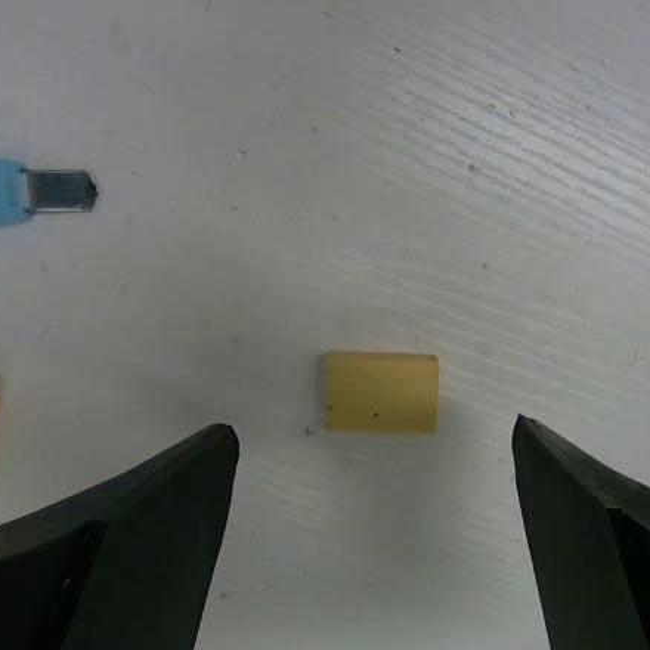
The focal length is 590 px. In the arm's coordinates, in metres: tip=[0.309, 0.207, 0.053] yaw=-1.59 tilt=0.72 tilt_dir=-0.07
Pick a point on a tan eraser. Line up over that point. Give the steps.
Tan eraser: pixel (380, 392)
Where the gripper would land: (373, 414)
Gap right in the picture ≈ 0.002 m
Gap up in the picture ≈ 0.007 m
Picture right, in the arm's axes = (cos(yaw), sin(yaw)) = (cos(-1.59), sin(-1.59)) = (-0.019, -1.000)
Picture up, in the arm's axes = (-sin(yaw), cos(yaw)) = (1.000, -0.019)
Move = gap right * picture right + gap up * picture up = 0.002 * (-0.019, -1.000) + 0.007 * (1.000, -0.019) = (0.007, -0.002) m
Goal = tip + move = (0.309, 0.207) + (0.007, -0.002) = (0.316, 0.205) m
Distance to move = sqrt(0.007^2 + (-0.002)^2) = 0.007 m
Lined up to begin with (within 0.02 m)? 0.007 < 0.02, so yes
